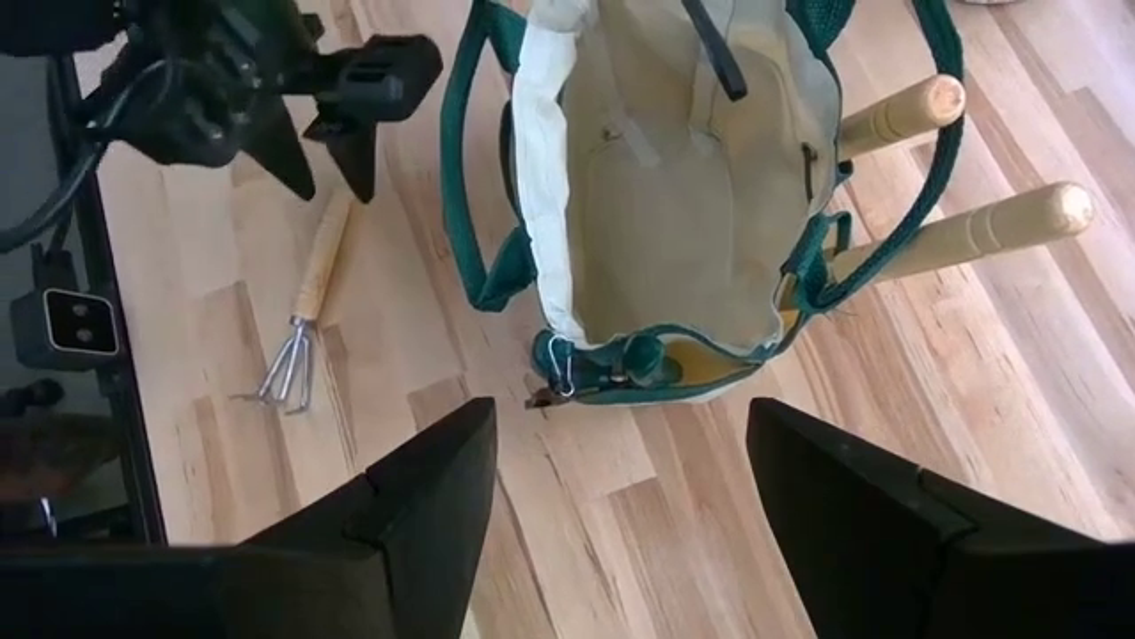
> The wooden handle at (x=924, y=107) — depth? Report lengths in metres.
approx. 0.190 m
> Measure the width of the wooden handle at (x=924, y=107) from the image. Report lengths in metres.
approx. 0.016 m
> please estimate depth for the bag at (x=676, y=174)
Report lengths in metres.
approx. 0.377 m
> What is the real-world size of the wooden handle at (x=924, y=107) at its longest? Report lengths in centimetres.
approx. 4.9 cm
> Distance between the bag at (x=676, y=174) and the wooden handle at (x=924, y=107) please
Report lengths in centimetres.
approx. 19.5 cm
